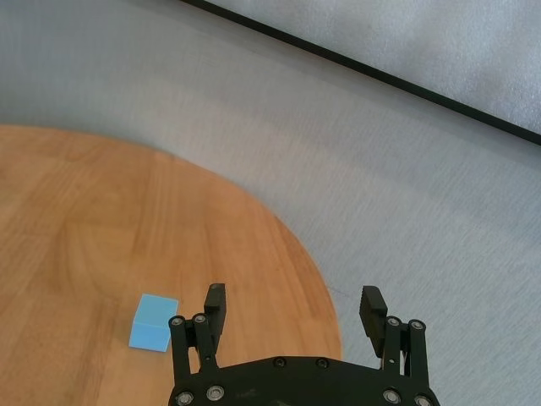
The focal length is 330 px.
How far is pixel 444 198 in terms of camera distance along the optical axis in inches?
19.43

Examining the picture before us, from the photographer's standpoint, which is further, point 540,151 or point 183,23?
point 183,23

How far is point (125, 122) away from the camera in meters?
0.59

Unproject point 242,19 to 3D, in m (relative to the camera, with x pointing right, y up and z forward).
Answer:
(-0.038, 0.252, 0.450)

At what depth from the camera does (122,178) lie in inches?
18.54

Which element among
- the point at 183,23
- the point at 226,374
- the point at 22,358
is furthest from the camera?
the point at 183,23

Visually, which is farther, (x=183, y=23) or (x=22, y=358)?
(x=183, y=23)

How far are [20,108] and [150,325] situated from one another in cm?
62.0

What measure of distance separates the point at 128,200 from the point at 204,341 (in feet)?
1.15

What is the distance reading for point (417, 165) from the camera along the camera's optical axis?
487 mm

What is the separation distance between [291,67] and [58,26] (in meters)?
0.41

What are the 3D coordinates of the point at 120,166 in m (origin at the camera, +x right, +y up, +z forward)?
(-0.224, 0.058, 0.496)

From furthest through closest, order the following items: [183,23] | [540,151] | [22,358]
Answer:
[183,23] → [540,151] → [22,358]

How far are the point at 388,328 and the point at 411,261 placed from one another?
1.481 feet

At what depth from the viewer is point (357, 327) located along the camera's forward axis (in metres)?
0.62

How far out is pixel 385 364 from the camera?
0.12m

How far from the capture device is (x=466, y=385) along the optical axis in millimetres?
607

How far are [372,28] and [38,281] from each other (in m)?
0.46

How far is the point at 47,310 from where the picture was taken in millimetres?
267

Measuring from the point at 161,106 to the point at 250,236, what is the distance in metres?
0.28

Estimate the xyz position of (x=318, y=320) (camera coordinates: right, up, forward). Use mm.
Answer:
(52, -124, 360)

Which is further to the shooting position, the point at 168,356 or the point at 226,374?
the point at 168,356

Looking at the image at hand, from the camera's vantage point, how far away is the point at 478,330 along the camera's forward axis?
55.9cm
